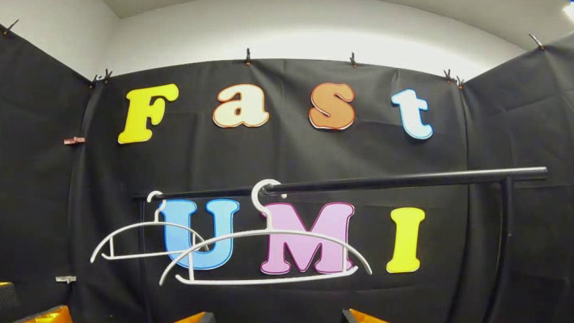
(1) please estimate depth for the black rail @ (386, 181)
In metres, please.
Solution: about 0.330 m
